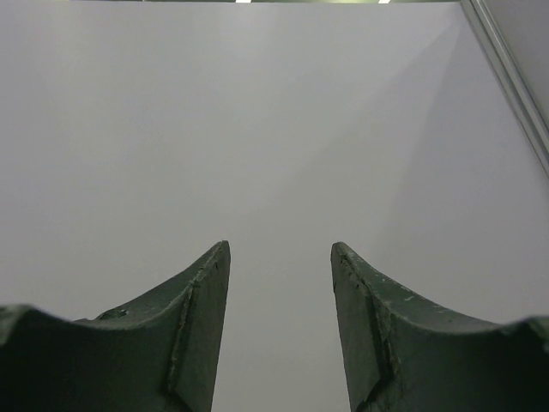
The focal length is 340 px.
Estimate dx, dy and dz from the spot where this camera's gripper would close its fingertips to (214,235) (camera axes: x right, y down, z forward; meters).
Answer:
(-0.080, 0.016, 0.261)

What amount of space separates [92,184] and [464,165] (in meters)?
0.58

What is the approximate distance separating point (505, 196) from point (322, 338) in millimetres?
441

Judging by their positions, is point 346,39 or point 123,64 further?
point 346,39

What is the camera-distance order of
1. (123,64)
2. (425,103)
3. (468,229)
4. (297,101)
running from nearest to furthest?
1. (123,64)
2. (297,101)
3. (468,229)
4. (425,103)

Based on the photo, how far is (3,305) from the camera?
0.32 m

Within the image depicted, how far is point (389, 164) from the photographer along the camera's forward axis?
53.4cm

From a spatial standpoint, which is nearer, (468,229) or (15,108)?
(15,108)

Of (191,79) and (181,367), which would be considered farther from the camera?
(191,79)

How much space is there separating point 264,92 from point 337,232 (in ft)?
0.75

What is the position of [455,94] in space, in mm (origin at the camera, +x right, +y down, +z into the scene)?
(334, -211, 629)

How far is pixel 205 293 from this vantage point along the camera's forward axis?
0.335 feet

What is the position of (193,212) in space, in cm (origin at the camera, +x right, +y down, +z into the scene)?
(-10.4, 0.7, 40.9)

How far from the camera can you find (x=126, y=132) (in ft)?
1.34

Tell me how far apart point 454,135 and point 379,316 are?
619 mm

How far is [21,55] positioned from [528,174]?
2.736ft

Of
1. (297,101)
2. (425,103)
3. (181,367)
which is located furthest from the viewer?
(425,103)

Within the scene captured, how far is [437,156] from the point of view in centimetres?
57.2

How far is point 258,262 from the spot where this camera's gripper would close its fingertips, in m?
0.28

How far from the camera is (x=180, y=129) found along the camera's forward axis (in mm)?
434

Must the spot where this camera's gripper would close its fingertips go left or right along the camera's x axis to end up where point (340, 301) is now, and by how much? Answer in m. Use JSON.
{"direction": "right", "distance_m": 0.022}

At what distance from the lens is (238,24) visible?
0.51 meters

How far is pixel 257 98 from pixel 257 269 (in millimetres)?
245

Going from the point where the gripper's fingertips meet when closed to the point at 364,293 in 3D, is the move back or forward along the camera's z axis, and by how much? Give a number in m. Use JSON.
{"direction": "back", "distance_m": 0.060}

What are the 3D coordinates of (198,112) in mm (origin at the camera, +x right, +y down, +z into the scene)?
(-108, -125, 449)

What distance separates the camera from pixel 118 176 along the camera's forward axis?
39.1cm

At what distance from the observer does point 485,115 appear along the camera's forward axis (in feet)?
2.11
